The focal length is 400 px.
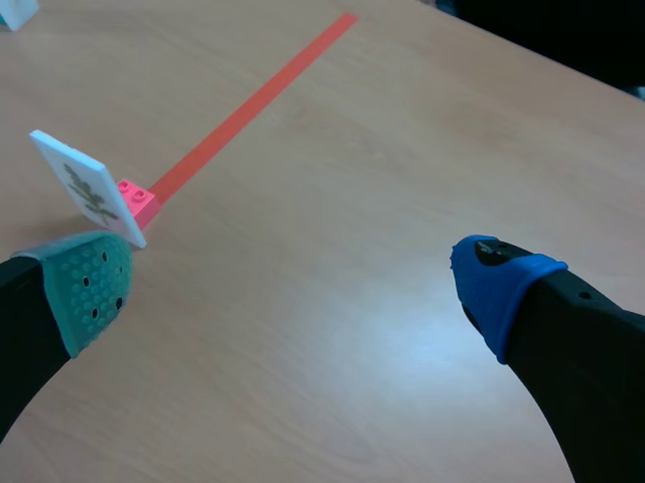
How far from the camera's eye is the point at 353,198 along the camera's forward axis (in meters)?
0.368

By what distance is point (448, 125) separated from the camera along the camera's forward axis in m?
0.437

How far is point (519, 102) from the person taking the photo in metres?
0.475

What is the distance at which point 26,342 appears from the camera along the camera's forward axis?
0.078 meters

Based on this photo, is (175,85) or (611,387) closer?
(611,387)

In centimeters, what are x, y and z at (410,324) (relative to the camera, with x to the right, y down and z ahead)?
(6.5, 6.7, 31.3)

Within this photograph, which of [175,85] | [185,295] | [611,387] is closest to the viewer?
[611,387]

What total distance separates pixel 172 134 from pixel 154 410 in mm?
245

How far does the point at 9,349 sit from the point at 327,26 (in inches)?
20.34

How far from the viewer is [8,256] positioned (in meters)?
0.293

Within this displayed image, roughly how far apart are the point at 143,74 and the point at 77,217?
18.0 centimetres

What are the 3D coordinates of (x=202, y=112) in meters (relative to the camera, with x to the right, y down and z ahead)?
(-0.127, -0.128, 0.393)

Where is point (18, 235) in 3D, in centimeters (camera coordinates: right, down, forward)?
(-24.1, -0.3, 30.1)

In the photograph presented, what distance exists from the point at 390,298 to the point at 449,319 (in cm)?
5.1

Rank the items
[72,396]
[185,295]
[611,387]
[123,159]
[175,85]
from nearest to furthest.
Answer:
[611,387]
[72,396]
[185,295]
[123,159]
[175,85]

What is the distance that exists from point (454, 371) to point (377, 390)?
6.2 cm

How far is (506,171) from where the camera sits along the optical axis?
414 mm

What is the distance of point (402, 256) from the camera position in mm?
345

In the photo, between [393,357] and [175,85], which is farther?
[175,85]

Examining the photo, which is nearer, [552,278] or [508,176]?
[552,278]

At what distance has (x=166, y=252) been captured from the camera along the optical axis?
0.314 metres

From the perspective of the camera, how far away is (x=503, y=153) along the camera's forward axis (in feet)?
1.402

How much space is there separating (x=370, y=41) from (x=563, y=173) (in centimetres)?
27.9
